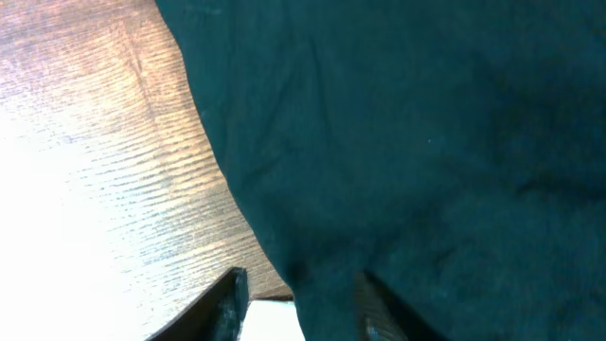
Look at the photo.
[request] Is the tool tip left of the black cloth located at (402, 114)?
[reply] Yes.
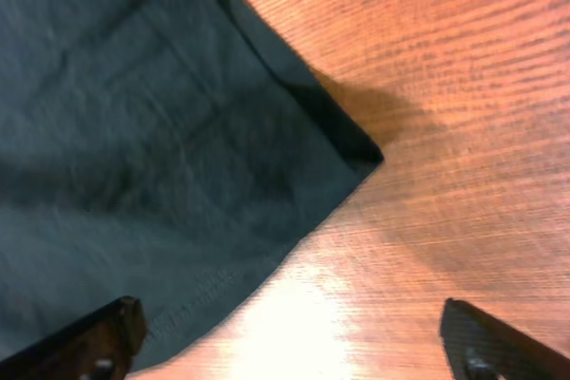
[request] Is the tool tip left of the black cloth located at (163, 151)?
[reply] No.
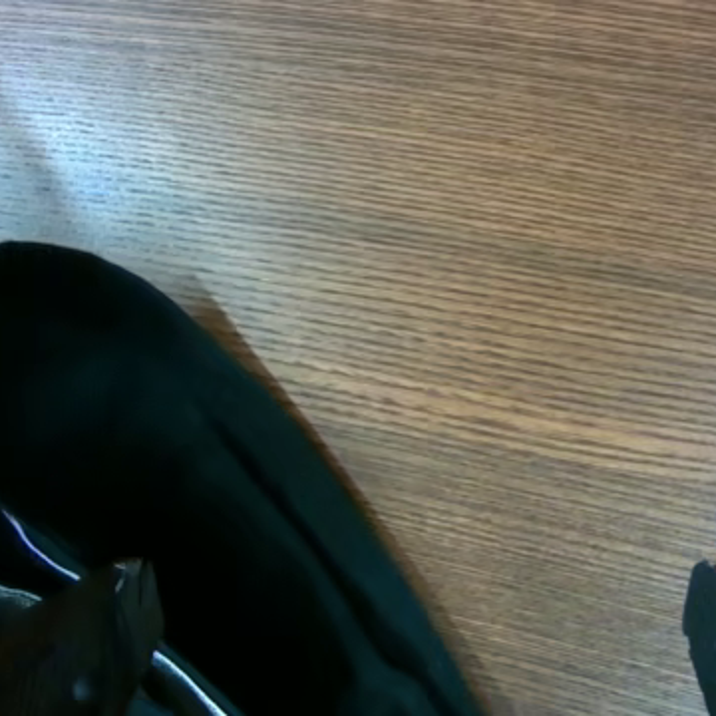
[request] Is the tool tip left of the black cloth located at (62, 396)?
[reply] No.
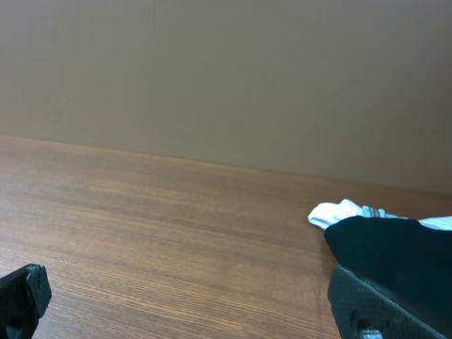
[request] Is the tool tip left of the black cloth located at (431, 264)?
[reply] Yes.
